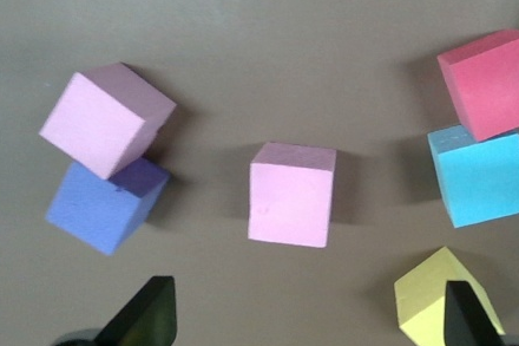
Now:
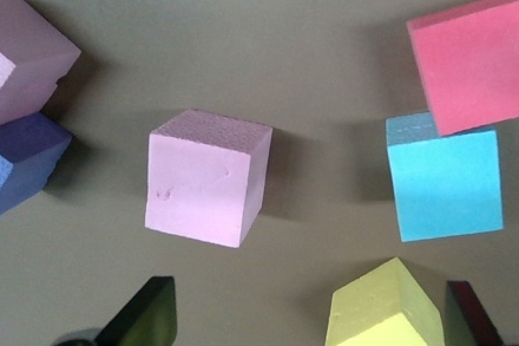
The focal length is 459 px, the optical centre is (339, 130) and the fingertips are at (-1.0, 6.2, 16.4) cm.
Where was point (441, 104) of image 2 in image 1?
[476, 117]
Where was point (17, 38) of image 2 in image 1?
[135, 98]
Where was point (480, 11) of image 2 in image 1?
[498, 46]
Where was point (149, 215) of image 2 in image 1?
[252, 228]
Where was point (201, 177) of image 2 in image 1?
[292, 193]
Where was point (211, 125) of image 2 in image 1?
[291, 152]
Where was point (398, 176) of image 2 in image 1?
[445, 177]
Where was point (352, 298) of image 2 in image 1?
[413, 283]
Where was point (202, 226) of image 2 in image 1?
[295, 232]
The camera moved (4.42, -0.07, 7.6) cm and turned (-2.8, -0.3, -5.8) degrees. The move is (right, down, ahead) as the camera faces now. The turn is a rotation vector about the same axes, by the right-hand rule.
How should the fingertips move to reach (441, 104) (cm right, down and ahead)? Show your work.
Match in image 1: (476, 117)
Lens distortion: small
Without the rotation = (476, 117) rotated by (2.8, 0.3, 5.8) degrees = (481, 109)
Disparity in x = 481 - 441 = 40 px
Pixels from centre = 481 - 339 = 142 px
Depth = (focal length * move right - pixels from centre * move ahead) / disparity = (459 * 4.42 - 142 * 7.6) / 40 = (2028.78 - 1079.2) / 40 = 949.58 / 40 = 23.7 cm
Right of the camera = (x - centre x) * depth / focal length = (441 - 339) * 23.7 / 459 = 5.3 cm
Down from the camera = (y - centre y) * depth / focal length = (104 - 130) * 23.7 / 459 = -1.3 cm
Offset = (right, down, depth) - fingertips = (5.3, -1.3, 23.7) - (-1.0, 6.2, 16.4) = (6.3, -7.5, 7.3) cm
Between the fingers? no
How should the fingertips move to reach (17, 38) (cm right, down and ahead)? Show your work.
Match in image 1: (135, 98)
Lens distortion: small
Without the rotation = (135, 98) rotated by (2.8, 0.3, 5.8) degrees = (142, 55)
Disparity in x = 142 - 17 = 125 px
Pixels from centre = 142 - 339 = -197 px
Depth = (focal length * move right - pixels from centre * move ahead) / disparity = (459 * 4.42 - (-197) * 7.6) / 125 = (2028.78 - (-1497.2)) / 125 = 3525.98 / 125 = 28.2 cm
Right of the camera ~ -20.1 cm
Down from the camera ~ -5.7 cm
Offset = (right, down, depth) - fingertips = (-20.1, -5.7, 28.2) - (-1.0, 6.2, 16.4) = (-19.1, -11.9, 11.8) cm
Between the fingers? no
